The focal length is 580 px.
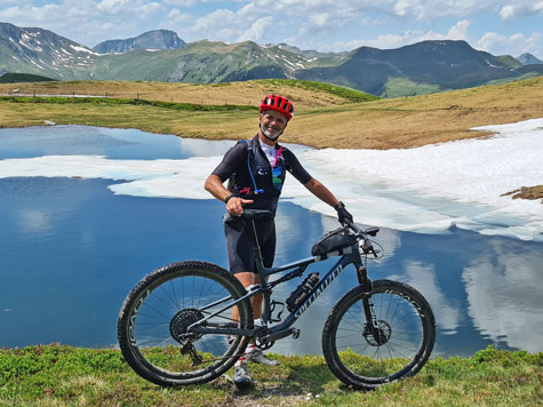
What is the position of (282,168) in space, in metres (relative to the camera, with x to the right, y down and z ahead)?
(0.14, -0.42, 6.95)

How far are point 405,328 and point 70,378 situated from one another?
389 centimetres

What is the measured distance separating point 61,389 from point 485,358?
5591 mm

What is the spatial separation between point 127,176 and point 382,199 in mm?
13948

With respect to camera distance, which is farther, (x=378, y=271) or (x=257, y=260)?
(x=378, y=271)

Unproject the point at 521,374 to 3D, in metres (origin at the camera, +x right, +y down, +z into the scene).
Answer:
(3.10, 2.12, 6.94)

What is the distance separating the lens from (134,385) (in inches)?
255

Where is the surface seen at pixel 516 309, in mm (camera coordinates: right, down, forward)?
(5038, 2185, 11540)

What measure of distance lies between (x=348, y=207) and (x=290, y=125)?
1497 inches

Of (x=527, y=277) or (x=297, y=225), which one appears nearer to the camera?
(x=527, y=277)

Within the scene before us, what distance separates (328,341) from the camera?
645 cm

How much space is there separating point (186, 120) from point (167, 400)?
68469 millimetres

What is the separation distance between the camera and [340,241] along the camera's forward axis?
6.54m

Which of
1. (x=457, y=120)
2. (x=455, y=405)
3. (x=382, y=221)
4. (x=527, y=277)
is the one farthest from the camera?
(x=457, y=120)

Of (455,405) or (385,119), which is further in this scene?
(385,119)

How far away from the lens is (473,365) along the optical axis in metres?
7.73

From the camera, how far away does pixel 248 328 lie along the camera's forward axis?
21.6 ft

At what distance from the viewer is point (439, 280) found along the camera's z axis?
1358cm

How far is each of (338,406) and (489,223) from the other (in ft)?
47.7

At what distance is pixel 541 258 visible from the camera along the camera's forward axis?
14817 mm

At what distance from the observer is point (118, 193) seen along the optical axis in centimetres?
2611

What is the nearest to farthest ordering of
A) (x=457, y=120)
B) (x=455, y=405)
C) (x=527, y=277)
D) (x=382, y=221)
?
(x=455, y=405)
(x=527, y=277)
(x=382, y=221)
(x=457, y=120)

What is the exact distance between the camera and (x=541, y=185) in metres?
22.6
